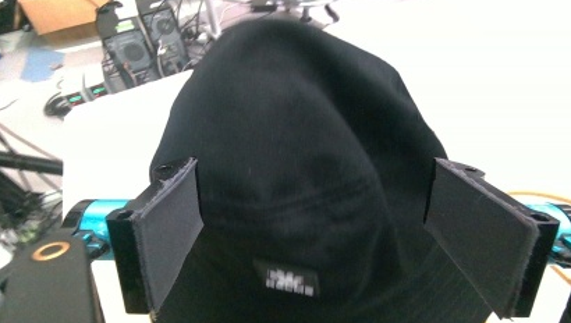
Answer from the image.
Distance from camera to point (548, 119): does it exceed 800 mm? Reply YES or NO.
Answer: NO
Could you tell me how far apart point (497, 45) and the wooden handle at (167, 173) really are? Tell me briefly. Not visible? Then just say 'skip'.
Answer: skip
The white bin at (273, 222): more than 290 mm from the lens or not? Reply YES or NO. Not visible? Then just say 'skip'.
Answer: skip
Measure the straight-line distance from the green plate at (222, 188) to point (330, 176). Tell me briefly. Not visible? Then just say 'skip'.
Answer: skip
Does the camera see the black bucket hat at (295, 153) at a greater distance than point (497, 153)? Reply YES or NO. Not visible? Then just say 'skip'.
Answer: NO
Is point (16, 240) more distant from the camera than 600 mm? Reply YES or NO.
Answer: YES
